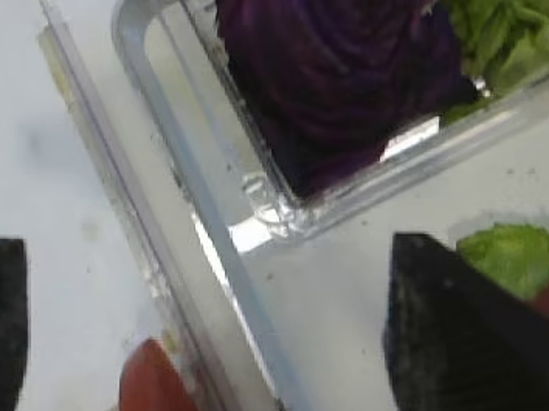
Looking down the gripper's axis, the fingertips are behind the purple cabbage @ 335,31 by 21.4 centimetres.
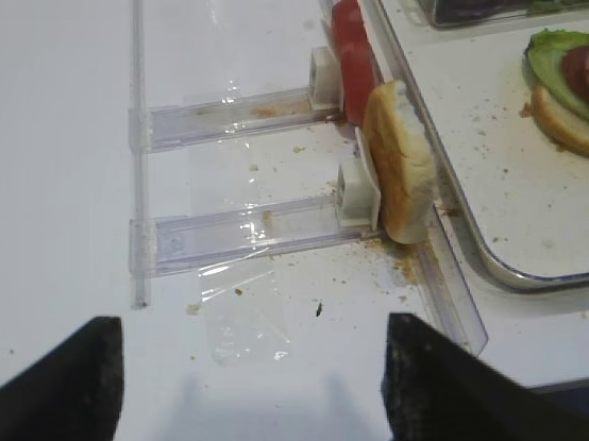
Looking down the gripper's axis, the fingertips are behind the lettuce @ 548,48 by 27.5 centimetres.
